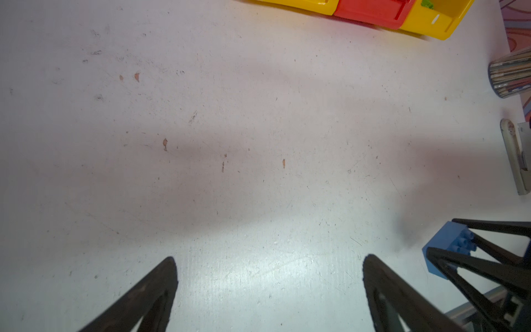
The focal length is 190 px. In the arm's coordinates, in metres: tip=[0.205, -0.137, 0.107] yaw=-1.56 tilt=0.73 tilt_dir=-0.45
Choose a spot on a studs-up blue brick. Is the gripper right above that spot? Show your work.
Studs-up blue brick: pixel (454, 236)
Going straight down, the gripper lands at: (230, 234)
Gap right in the picture: about 0.264 m
Gap up in the picture: about -0.011 m
Picture right, in the arm's axes = (cos(yaw), sin(yaw)) = (cos(-1.56), sin(-1.56)) = (0.011, -1.000)
Picture up, in the arm's axes = (-sin(yaw), cos(yaw)) = (1.000, 0.011)
Move = gap right * picture right + gap up * picture up = 0.264 * (0.011, -1.000) + (-0.011) * (1.000, 0.011) = (-0.008, -0.264) m
Target = tip + move = (0.205, -0.137) + (-0.008, -0.264) = (0.197, -0.401) m
Distance to move = sqrt((-0.008)^2 + (-0.264)^2) = 0.264 m
Lined up (within 0.02 m)? 0.264 >= 0.02, so no
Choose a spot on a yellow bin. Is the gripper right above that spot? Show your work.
Yellow bin: pixel (436, 22)
Going straight down, the gripper lands at: (230, 234)
Gap right in the picture: about 0.299 m
Gap up in the picture: about 0.284 m
Picture right, in the arm's axes = (cos(yaw), sin(yaw)) = (cos(-1.56), sin(-1.56)) = (0.011, -1.000)
Picture up, in the arm's axes = (-sin(yaw), cos(yaw)) = (1.000, 0.011)
Move = gap right * picture right + gap up * picture up = 0.299 * (0.011, -1.000) + 0.284 * (1.000, 0.011) = (0.287, -0.296) m
Target = tip + move = (0.205, -0.137) + (0.287, -0.296) = (0.492, -0.433) m
Distance to move = sqrt(0.287^2 + (-0.296)^2) = 0.412 m
Lined up (within 0.02 m)? 0.412 >= 0.02, so no
